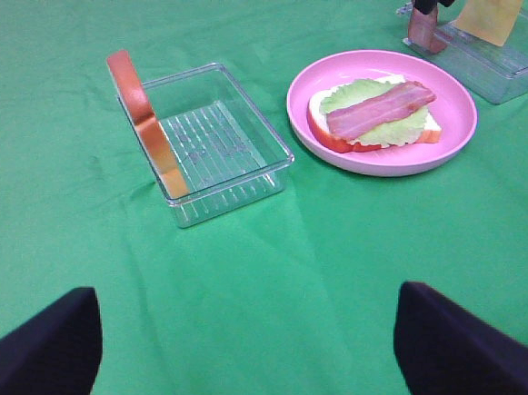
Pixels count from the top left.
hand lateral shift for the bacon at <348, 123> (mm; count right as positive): 118
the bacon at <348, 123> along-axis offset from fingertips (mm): 389
